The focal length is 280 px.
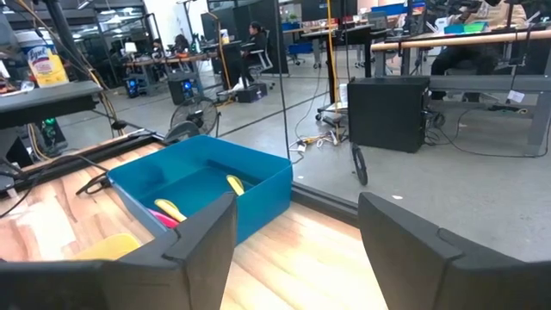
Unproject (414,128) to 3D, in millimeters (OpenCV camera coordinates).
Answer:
(1118, -226, 2195)

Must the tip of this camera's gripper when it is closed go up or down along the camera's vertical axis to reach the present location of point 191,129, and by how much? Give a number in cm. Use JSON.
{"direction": "up", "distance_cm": 9.1}

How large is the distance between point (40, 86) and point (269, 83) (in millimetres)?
4733

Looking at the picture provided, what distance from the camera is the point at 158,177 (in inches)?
20.16

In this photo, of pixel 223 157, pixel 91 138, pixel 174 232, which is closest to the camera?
pixel 174 232

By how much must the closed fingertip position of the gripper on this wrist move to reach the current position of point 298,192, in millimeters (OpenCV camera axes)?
(27, 33, 302)

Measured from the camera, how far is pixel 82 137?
3.844 m

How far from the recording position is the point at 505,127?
251.1 centimetres

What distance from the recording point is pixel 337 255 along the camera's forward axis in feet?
1.024

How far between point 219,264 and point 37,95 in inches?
46.53

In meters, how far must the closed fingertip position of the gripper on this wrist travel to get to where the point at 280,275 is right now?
0.216

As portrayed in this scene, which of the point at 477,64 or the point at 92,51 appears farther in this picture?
the point at 92,51

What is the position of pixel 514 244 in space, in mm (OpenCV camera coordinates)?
(1195, 428, 1368)

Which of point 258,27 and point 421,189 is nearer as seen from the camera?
point 421,189

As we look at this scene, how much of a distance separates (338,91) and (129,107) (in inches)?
163.65

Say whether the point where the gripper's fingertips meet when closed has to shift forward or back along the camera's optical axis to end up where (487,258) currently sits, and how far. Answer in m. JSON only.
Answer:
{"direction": "back", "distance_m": 0.050}

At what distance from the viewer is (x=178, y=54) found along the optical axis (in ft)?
16.555

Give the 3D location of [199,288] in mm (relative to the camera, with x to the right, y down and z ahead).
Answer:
(-17, 30, 65)

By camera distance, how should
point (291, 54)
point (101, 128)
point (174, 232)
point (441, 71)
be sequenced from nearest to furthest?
1. point (174, 232)
2. point (441, 71)
3. point (101, 128)
4. point (291, 54)

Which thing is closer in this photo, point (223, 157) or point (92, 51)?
point (223, 157)

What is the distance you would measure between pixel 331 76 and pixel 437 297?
3.439 m

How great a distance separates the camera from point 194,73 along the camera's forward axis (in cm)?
548.8

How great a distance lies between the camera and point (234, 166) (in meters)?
0.510

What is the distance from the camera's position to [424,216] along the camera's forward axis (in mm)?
1635

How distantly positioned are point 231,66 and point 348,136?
303.7 centimetres

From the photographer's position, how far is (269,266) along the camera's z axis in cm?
31.1

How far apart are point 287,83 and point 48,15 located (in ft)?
15.783
